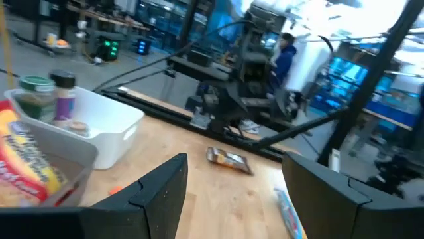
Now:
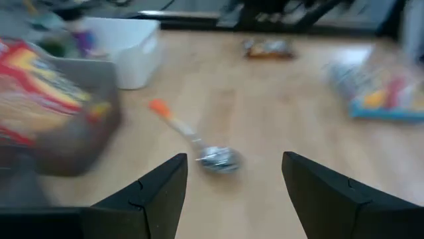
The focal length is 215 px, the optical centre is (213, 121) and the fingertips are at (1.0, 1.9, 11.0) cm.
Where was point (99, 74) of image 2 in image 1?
[75, 152]
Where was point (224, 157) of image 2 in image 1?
out of view
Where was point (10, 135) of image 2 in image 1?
out of view
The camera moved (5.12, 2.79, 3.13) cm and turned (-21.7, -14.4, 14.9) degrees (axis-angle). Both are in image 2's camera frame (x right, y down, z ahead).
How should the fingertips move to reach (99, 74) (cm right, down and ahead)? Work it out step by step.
Match in image 1: (75, 152)
Lens distortion: small
Without the rotation = (75, 152) rotated by (21.7, 14.4, -14.9) degrees = (143, 95)
Parallax in x = 143 - 99 = 44 px
Pixels from centre = 143 - 213 = -70 px
Depth = (focal length * move right - pixels from centre * move ahead) / parallax = (215 * 5.12 - (-70) * 3.13) / 44 = (1100.8 - (-219.1)) / 44 = 1319.9 / 44 = 30.0 cm
Right of the camera ≈ -16.2 cm
Down from the camera ≈ -6.7 cm
Offset = (right, down, depth) - fingertips = (-16.2, -6.7, 30.0) - (1.0, 1.9, 11.0) = (-17.2, -8.6, 19.0) cm
Between the fingers? no
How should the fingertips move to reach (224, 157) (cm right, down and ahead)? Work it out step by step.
Match in image 1: out of view, so can't triangulate
Estimated depth ≈ 25.1 cm
Right of the camera = (x - centre x) * depth / focal length = (224 - 213) * 25.1 / 215 = 1.3 cm
Down from the camera = (y - centre y) * depth / focal length = (157 - 121) * 25.1 / 215 = 4.2 cm
Offset = (right, down, depth) - fingertips = (1.3, 4.2, 25.1) - (1.0, 1.9, 11.0) = (0.3, 2.3, 14.1) cm
Between the fingers? no
